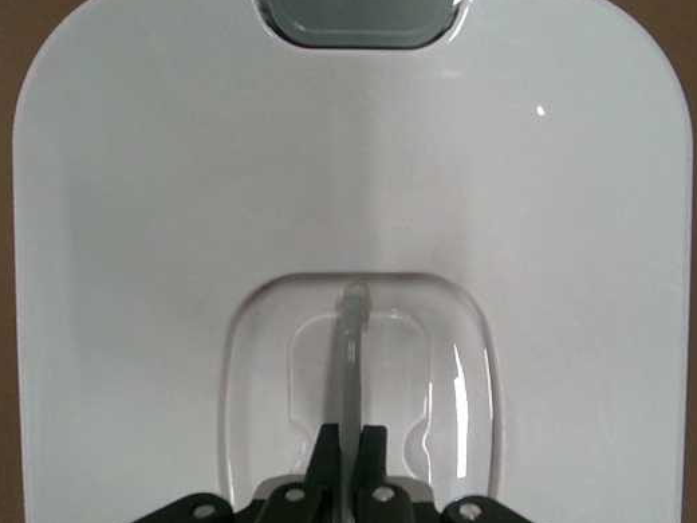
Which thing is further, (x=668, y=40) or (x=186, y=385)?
(x=668, y=40)

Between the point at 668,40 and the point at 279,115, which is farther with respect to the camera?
the point at 668,40

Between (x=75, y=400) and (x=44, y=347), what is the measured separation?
2.0 centimetres

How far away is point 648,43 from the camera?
17.4 centimetres

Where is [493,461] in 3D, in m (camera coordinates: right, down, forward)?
(0.051, 0.071, 0.178)

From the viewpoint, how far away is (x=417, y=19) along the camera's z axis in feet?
0.56

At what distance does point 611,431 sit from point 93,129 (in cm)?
20.6

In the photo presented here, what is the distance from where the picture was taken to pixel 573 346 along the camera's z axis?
175 millimetres

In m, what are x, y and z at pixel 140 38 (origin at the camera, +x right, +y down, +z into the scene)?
(-0.068, -0.073, 0.177)

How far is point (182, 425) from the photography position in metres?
0.18

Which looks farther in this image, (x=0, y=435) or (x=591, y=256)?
(x=0, y=435)

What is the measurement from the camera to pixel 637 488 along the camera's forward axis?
175 mm

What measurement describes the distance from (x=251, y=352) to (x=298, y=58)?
0.328 ft

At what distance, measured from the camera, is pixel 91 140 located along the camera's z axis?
0.587 feet

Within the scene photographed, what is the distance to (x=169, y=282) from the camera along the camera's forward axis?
0.18 meters

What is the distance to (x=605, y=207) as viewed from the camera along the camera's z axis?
174mm

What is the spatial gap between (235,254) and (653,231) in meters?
0.14
